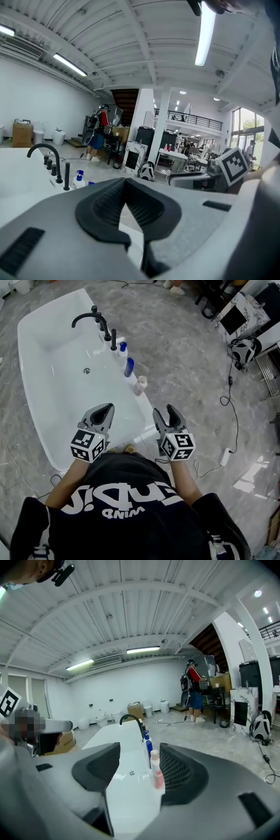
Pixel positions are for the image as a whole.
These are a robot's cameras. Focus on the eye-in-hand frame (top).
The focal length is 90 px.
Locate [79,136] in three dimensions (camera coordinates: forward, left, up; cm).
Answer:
(379.6, 309.6, 19.3)

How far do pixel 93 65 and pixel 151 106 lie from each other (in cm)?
354.3

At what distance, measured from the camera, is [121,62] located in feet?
6.195

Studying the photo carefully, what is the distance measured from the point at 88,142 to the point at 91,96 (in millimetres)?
3302

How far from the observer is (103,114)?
6.707ft

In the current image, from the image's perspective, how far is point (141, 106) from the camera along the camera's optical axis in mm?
3291

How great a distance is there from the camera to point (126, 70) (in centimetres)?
226.2

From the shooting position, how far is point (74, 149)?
101.14 inches

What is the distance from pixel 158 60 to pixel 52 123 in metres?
4.100

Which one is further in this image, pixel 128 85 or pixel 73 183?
pixel 128 85

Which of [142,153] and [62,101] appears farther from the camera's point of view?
[62,101]

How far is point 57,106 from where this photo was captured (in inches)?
92.63

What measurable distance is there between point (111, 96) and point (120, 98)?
0.589m

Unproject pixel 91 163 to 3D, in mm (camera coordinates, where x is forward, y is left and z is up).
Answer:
(2100, 1303, -649)

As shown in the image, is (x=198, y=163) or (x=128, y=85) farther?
(x=128, y=85)

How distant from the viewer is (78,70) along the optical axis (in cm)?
170.2

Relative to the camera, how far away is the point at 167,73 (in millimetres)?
2133

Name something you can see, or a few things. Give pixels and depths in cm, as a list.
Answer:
- faucet [58, 170]: 42.8 cm
- capped bottle [78, 179]: 37.7 cm
